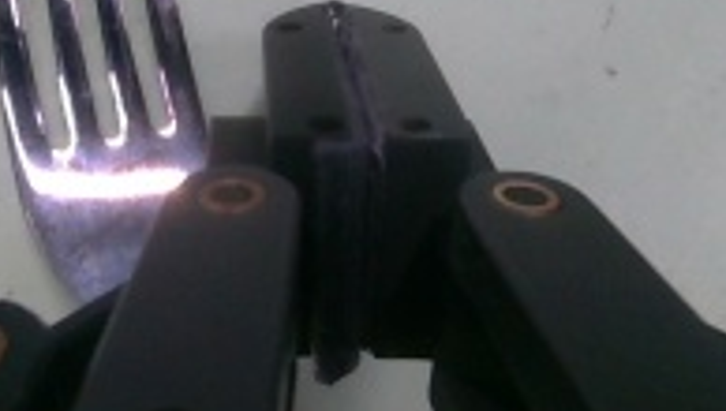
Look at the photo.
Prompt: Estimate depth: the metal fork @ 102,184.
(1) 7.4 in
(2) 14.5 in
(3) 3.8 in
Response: 3

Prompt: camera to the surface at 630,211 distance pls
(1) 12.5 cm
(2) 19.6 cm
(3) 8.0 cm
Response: 1

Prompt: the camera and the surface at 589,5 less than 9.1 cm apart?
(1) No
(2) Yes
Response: 1

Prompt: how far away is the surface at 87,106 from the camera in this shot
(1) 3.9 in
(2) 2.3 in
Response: 1

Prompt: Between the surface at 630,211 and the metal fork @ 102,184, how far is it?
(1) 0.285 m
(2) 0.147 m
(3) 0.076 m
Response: 3

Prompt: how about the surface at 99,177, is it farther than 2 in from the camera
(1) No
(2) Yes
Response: 2

